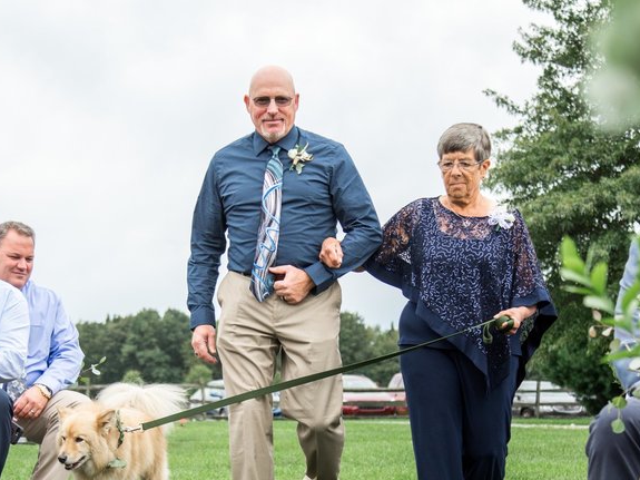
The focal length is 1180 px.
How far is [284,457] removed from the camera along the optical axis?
603 inches

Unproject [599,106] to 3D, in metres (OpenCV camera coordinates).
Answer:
(0.18, -0.09, 0.80)

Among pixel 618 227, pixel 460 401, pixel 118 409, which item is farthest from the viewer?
pixel 618 227

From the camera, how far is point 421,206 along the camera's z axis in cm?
585

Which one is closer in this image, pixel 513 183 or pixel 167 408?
pixel 167 408

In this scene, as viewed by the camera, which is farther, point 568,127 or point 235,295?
point 568,127

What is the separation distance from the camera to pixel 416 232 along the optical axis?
5.81m

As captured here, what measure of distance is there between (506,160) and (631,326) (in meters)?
28.0

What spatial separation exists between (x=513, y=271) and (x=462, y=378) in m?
0.56

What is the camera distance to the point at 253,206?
20.2 ft

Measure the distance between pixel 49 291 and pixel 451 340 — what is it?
11.0 feet

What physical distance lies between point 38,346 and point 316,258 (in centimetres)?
248

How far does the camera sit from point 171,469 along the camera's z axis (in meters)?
12.9

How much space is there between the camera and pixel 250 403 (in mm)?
5917

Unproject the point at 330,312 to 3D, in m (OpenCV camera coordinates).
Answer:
(0.05, 0.37, 6.09)

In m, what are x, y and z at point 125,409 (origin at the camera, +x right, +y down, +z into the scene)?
(-1.20, 1.04, 7.17)

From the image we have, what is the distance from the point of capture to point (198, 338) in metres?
6.28

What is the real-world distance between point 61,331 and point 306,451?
2.38 m

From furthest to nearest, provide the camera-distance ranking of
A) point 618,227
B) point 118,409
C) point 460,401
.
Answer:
point 618,227 → point 118,409 → point 460,401

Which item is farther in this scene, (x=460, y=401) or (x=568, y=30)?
(x=568, y=30)

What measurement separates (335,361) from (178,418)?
848 millimetres

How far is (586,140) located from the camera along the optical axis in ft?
95.1

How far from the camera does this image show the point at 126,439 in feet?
22.6
